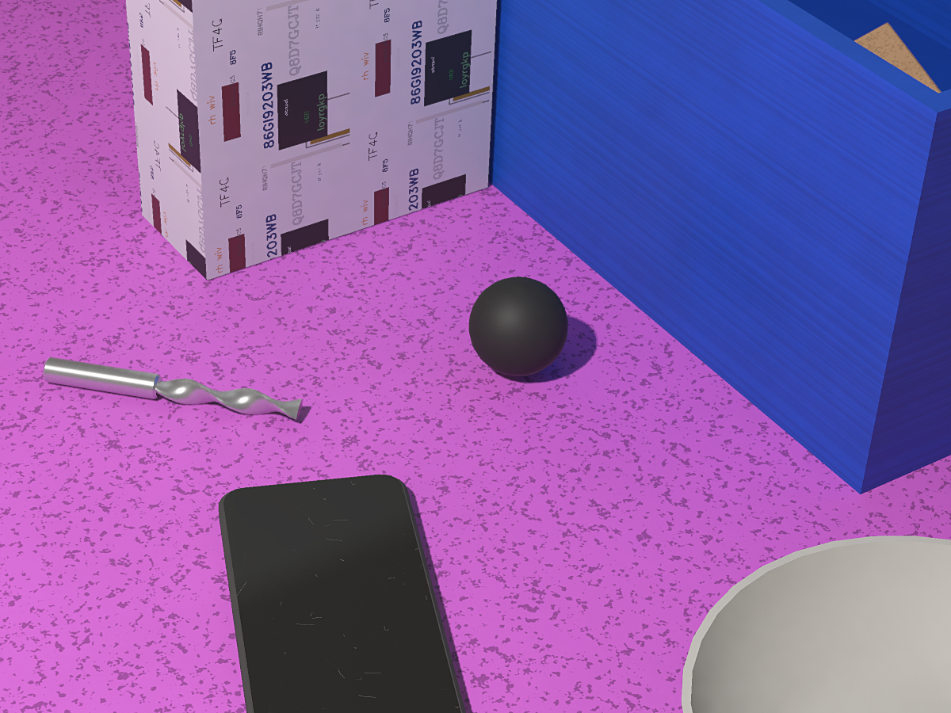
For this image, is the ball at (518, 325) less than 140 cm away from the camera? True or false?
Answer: true
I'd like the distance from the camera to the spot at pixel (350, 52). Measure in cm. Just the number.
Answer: 85.0
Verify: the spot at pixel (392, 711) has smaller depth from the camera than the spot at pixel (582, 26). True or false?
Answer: true
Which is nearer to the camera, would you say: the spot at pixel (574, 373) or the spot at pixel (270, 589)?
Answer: spot at pixel (270, 589)
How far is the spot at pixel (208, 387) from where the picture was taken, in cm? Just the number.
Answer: 79.3
